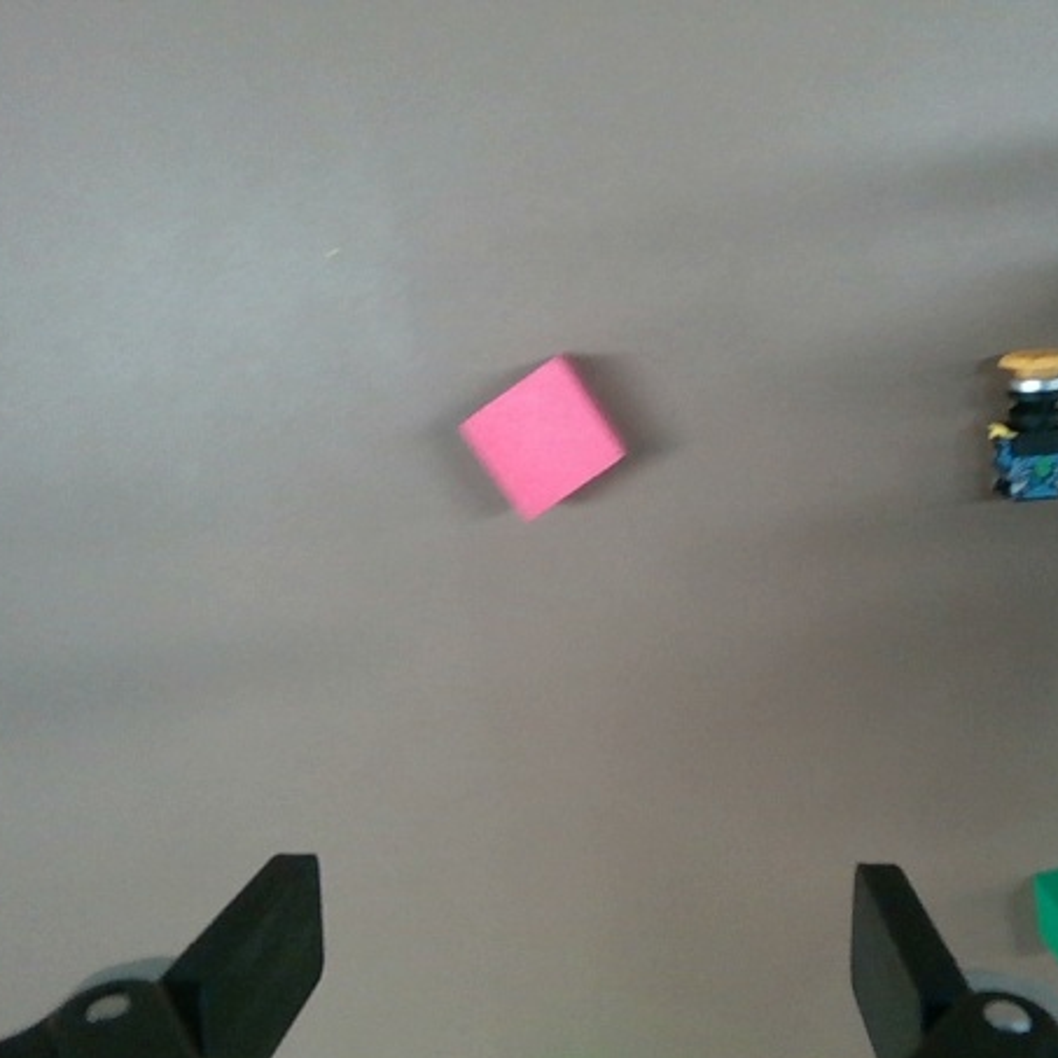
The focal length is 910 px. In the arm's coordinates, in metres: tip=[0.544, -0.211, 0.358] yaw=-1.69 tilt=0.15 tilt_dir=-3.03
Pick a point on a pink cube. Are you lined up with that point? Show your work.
Pink cube: pixel (540, 437)
Going straight down, the gripper lands at: (604, 532)
Gap right in the image: about -0.029 m
Gap up in the image: about 0.061 m
Image right, in the arm's axes = (cos(yaw), sin(yaw)) = (cos(-1.69), sin(-1.69)) = (-0.119, -0.993)
Image up, in the arm's axes = (-sin(yaw), cos(yaw)) = (0.993, -0.119)
Move = gap right * image right + gap up * image up = -0.029 * (-0.119, -0.993) + 0.061 * (0.993, -0.119) = (0.064, 0.022) m
New position = tip + move = (0.544, -0.211) + (0.064, 0.022) = (0.608, -0.189) m
Distance to move = sqrt(0.064^2 + 0.022^2) = 0.068 m
Lined up (within 0.02 m)? 0.068 >= 0.02, so no
